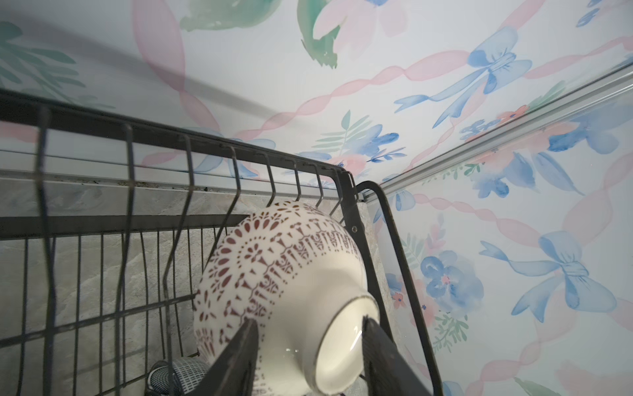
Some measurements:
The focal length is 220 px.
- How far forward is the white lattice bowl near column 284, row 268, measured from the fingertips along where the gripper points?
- 1.4 centimetres
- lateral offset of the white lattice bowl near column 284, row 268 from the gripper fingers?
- 1.2 centimetres to the left
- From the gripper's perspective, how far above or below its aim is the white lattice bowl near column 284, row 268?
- 1.8 centimetres up
